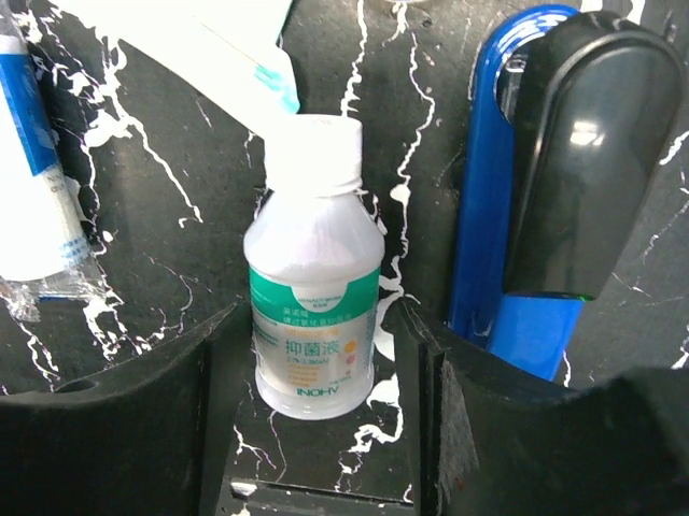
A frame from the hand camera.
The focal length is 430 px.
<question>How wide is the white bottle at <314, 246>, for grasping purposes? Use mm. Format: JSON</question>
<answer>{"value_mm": 40}</answer>
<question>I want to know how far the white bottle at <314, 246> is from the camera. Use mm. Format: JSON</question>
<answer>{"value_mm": 123}</answer>
